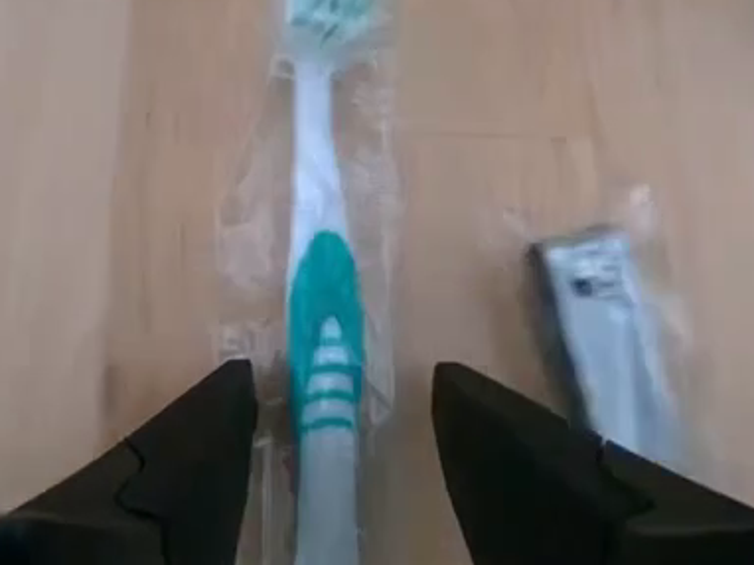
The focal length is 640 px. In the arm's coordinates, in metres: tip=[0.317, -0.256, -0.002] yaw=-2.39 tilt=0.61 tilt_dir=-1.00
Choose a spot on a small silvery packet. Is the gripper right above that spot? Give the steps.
Small silvery packet: pixel (603, 326)
Going straight down, the gripper lands at: (346, 395)
Error right in the image ≈ 0.039 m
Error up in the image ≈ 0.010 m
Image right, in the arm's axes = (cos(yaw), sin(yaw)) = (cos(-2.39), sin(-2.39)) = (-0.731, -0.683)
Image up, in the arm's axes = (-sin(yaw), cos(yaw)) = (0.683, -0.731)
Move = error right × image right + error up × image up = 0.039 × (-0.731, -0.683) + 0.010 × (0.683, -0.731) = (-0.022, -0.034) m
New position = tip + move = (0.317, -0.256) + (-0.022, -0.034) = (0.295, -0.290) m
Distance to move = √((-0.022)² + (-0.034)²) = 0.040 m
Lined up (within 0.02 m)? 0.040 ≥ 0.02, so no
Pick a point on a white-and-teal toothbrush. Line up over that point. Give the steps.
White-and-teal toothbrush: pixel (320, 321)
Going straight down, the gripper lands at: (346, 395)
Error right in the image ≈ -0.006 m
Error up in the image ≈ 0.011 m
Image right, in the arm's axes = (cos(yaw), sin(yaw)) = (cos(-2.39), sin(-2.39)) = (-0.731, -0.683)
Image up, in the arm's axes = (-sin(yaw), cos(yaw)) = (0.683, -0.731)
Move = error right × image right + error up × image up = -0.006 × (-0.731, -0.683) + 0.011 × (0.683, -0.731) = (0.012, -0.004) m
New position = tip + move = (0.317, -0.256) + (0.012, -0.004) = (0.329, -0.260) m
Distance to move = √(0.012² + (-0.004)²) = 0.013 m
Lined up before moving (within 0.02 m)? 0.013 < 0.02, so yes
